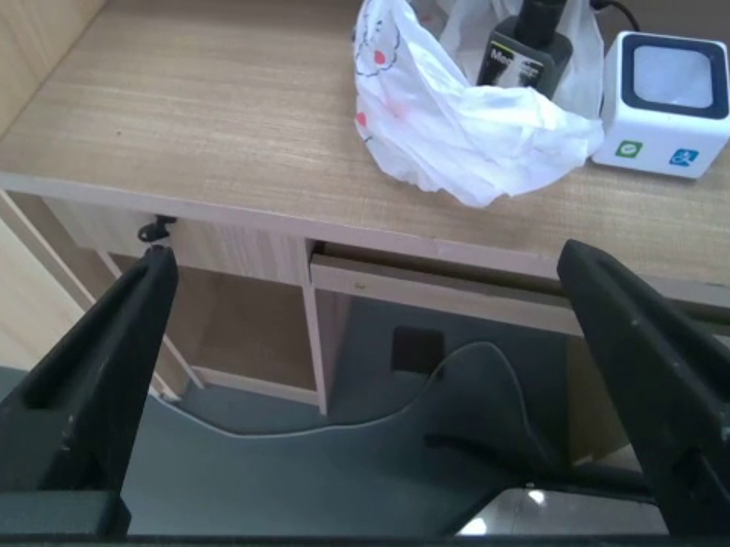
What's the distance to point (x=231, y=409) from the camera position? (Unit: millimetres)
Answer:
Approx. 1052 mm
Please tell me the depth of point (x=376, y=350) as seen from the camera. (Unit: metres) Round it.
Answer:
Approx. 1.14 m
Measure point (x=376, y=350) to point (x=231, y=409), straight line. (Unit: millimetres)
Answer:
Approx. 348 mm
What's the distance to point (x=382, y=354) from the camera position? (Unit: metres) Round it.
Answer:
Approx. 1.14 m
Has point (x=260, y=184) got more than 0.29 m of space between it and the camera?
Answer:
Yes
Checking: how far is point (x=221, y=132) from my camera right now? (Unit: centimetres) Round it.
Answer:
Approx. 49 cm
